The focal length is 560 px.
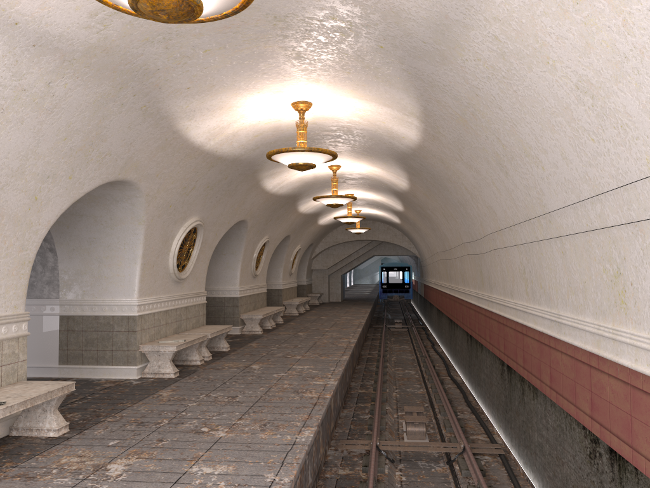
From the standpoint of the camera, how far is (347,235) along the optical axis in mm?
27084

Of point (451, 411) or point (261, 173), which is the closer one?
point (451, 411)

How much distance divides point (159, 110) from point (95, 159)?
924mm

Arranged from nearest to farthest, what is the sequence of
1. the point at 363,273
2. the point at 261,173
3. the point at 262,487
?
the point at 262,487
the point at 261,173
the point at 363,273

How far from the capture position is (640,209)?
136 inches

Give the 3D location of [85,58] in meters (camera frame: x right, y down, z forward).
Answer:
(-2.13, -1.65, 5.00)

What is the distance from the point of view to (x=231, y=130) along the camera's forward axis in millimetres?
8398

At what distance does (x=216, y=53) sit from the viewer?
5891mm

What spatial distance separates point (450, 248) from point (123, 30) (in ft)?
33.6

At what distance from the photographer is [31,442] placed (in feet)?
18.0

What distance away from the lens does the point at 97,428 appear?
5.97 meters

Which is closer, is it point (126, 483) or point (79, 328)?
point (126, 483)

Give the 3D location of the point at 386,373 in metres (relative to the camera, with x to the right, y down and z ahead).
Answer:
(1.60, 3.35, 14.60)

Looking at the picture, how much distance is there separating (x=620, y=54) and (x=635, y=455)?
2703mm

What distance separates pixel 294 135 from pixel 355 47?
4.13m

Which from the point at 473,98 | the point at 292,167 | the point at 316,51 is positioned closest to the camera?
the point at 473,98

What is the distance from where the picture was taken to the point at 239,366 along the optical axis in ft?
31.9

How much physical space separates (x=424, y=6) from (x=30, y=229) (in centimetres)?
454

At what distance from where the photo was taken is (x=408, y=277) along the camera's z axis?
120 feet

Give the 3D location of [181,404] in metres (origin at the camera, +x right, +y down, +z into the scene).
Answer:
(-1.79, 2.00, 7.03)

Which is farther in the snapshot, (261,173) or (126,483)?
(261,173)

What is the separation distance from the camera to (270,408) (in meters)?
6.80

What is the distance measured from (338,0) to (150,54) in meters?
1.97
